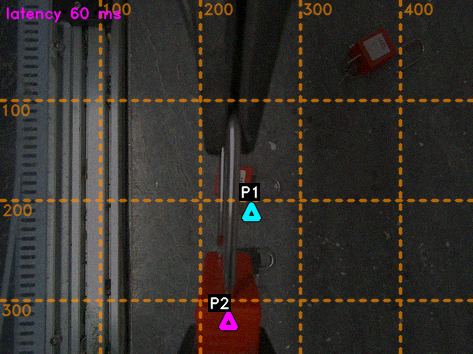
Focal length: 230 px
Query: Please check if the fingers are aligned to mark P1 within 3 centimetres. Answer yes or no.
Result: no
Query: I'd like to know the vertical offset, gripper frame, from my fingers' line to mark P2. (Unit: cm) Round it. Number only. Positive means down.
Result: -3
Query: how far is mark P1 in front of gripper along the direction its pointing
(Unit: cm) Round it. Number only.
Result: 21
